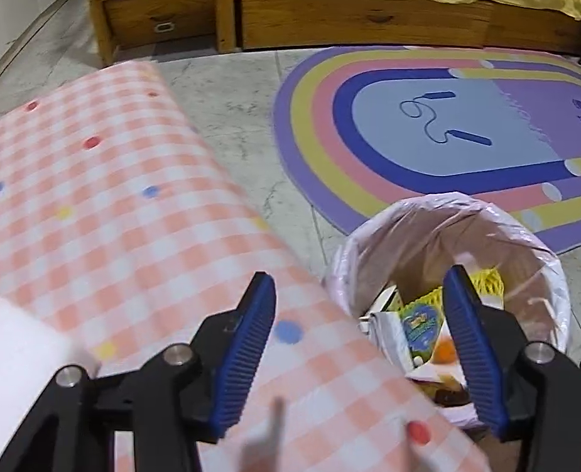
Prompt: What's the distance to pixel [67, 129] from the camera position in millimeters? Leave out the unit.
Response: 296

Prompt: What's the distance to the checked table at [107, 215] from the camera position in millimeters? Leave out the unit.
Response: 237

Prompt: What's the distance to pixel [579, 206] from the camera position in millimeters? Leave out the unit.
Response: 770

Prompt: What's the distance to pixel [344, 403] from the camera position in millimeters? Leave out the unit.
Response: 172

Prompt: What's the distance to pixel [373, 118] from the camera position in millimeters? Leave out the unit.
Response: 964

